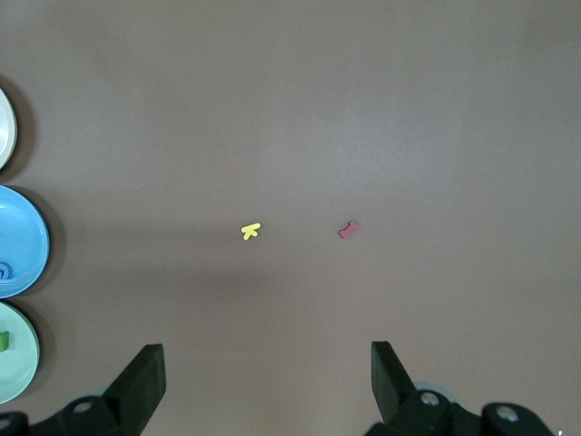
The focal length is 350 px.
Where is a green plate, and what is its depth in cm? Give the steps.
Pixel: (21, 358)
Edge pixels: (19, 312), (19, 394)
Apparent size = 394 - 312 = 82 px
Actual size ≈ 14.7 cm
Distance = focal length × actual size / apparent size = 350 × 14.7 / 82 = 62.7 cm
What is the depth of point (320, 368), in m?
0.632
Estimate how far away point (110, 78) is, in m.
0.585
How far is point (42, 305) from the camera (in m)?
0.627
